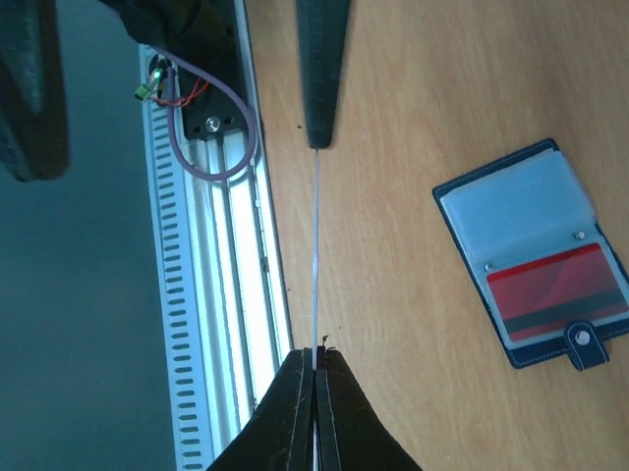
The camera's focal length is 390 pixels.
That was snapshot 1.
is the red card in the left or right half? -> right
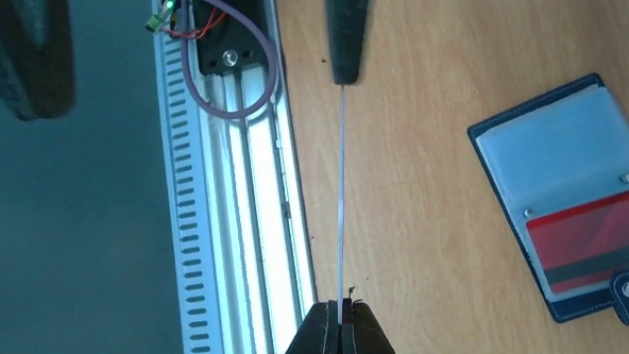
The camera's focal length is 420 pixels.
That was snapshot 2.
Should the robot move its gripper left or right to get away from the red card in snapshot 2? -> left
